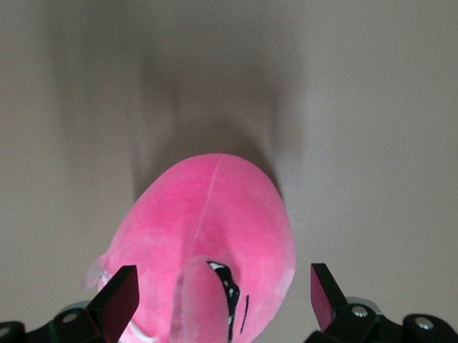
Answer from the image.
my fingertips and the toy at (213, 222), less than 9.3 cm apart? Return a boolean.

true

